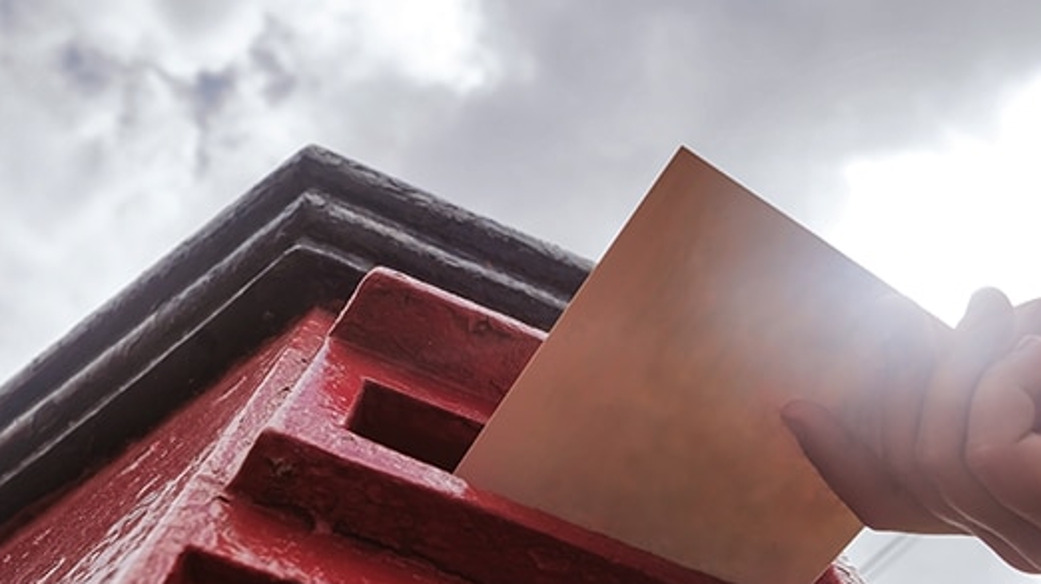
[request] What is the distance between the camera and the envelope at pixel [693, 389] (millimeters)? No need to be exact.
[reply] about 336 millimeters
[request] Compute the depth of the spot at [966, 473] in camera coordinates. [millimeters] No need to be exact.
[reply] about 321 millimeters
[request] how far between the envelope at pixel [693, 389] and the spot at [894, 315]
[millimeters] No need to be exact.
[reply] about 62 millimeters
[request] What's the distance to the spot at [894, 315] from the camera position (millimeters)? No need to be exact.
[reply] about 337 millimeters
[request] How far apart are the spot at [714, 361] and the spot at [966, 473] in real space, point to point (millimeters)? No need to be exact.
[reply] about 75 millimeters
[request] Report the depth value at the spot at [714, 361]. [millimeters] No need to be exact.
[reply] about 334 millimeters
